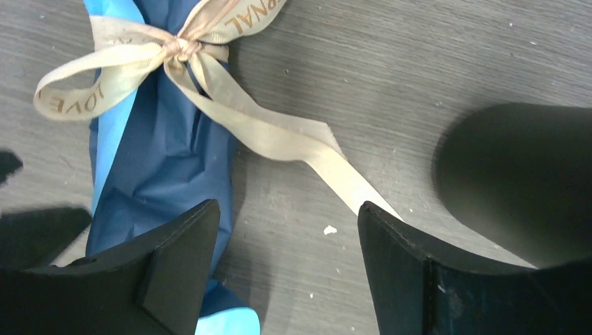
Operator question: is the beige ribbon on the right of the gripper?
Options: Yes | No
No
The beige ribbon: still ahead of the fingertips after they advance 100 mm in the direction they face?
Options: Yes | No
No
